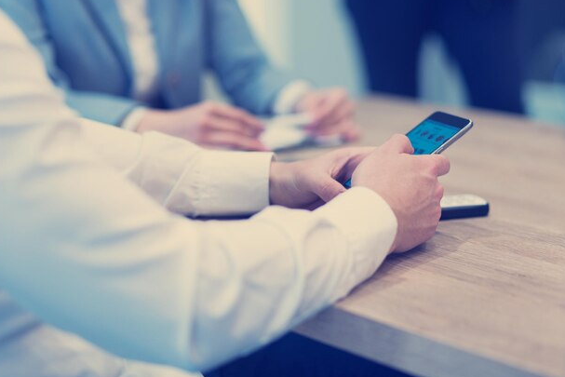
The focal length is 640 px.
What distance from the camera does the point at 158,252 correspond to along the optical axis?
0.46 m

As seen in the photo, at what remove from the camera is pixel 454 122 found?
71 cm

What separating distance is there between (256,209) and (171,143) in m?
0.13

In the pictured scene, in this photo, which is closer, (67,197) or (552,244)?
(67,197)

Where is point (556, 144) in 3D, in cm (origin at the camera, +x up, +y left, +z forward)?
(7, -46, 107)

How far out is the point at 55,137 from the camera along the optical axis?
1.51 feet

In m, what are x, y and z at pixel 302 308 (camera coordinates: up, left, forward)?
(-0.10, -0.02, 0.51)

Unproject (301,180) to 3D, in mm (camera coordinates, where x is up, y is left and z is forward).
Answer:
(9, -20, 695)

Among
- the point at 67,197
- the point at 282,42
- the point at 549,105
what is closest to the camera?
the point at 67,197

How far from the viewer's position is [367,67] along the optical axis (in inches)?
84.0

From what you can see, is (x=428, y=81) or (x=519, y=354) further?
(x=428, y=81)

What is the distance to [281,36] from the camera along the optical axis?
2.72 metres

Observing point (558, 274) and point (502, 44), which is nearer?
point (558, 274)

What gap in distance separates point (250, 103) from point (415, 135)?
72cm

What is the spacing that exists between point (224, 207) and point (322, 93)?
58 centimetres

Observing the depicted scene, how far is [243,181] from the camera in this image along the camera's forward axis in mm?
743

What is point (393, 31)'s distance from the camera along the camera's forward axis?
214 centimetres

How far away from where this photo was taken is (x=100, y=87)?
51.0 inches

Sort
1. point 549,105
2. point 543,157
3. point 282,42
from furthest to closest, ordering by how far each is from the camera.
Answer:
point 549,105, point 282,42, point 543,157

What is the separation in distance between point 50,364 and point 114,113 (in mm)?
581

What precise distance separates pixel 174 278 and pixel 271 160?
33 cm

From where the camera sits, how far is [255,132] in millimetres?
1051

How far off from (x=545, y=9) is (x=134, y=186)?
3047 mm
